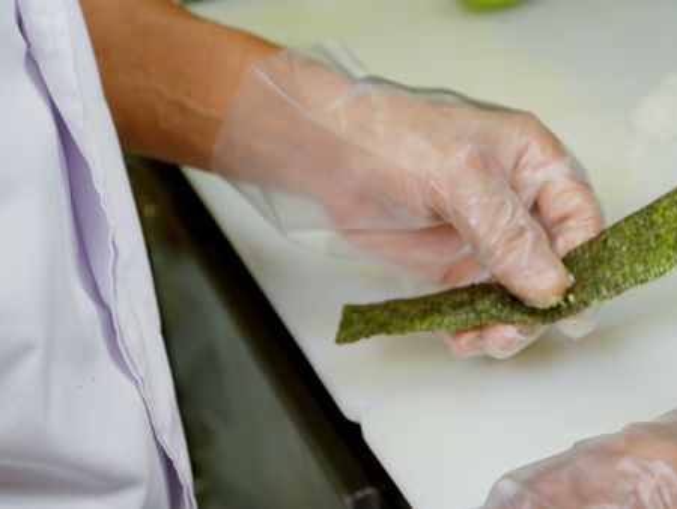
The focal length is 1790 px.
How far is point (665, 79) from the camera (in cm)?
91.6
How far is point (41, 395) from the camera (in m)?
0.624
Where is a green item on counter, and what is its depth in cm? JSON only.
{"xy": [588, 262], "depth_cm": 72.7}
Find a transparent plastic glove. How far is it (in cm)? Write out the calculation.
Location: (411, 178)
Opposite edges: (233, 103), (570, 247)
Size in pixels = √((570 - 233)² + (247 - 103)²) = 366 px
True size ≈ 15.9 cm
Depth = focal length × true size / size in pixels = 1790 × 15.9 / 366 = 77.8 cm
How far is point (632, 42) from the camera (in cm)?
96.2
